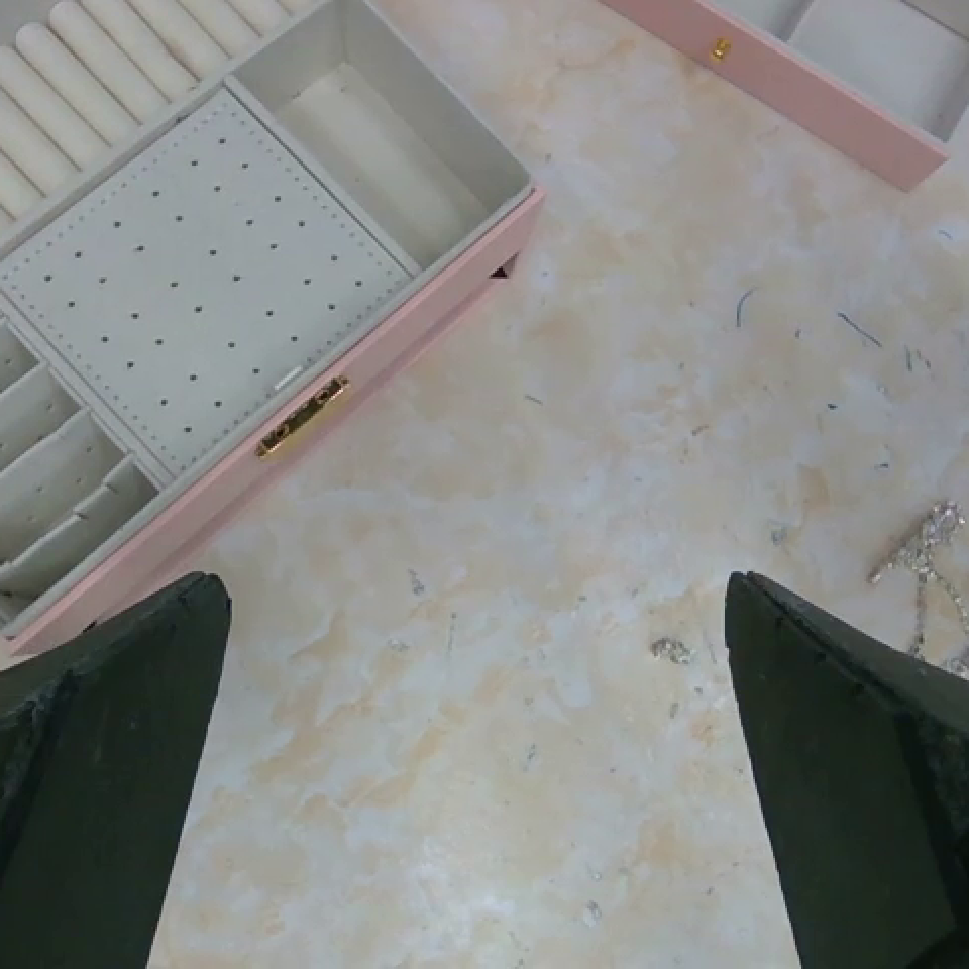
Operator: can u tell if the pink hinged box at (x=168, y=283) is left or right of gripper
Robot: Pretty sure it's left.
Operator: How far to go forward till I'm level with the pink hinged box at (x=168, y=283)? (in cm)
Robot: Roughly 15.2 cm ahead of the tips.
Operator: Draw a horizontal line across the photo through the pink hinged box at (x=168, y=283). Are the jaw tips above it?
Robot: No.
